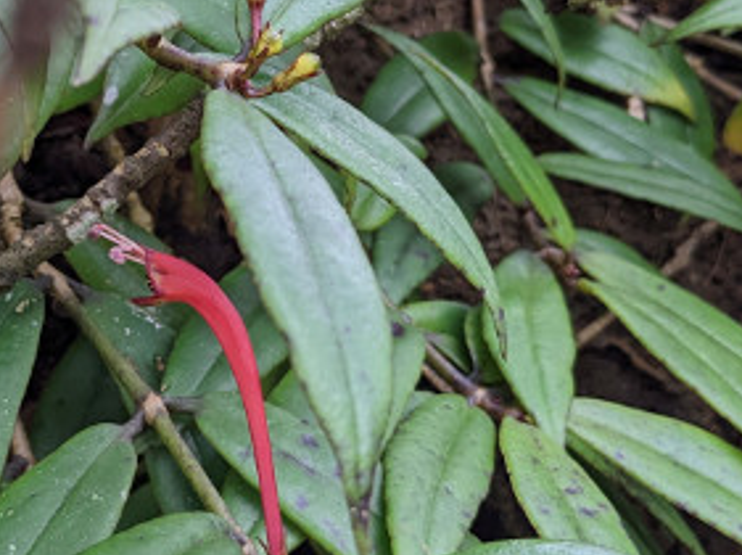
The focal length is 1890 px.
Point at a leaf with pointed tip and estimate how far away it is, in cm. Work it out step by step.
Location: (307, 276)
Edges: (223, 91), (365, 498)
Span in pixels = sqrt((365 - 223)**2 + (498 - 91)**2) = 431 px
Real span ~ 5.9 cm
Depth = focal length * real span / span in pixels = 1890 * 5.9 / 431 = 25.9 cm
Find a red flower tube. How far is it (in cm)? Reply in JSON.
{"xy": [241, 366], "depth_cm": 29.1}
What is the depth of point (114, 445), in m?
0.316
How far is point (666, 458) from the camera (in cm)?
37.2
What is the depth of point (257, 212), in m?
0.261
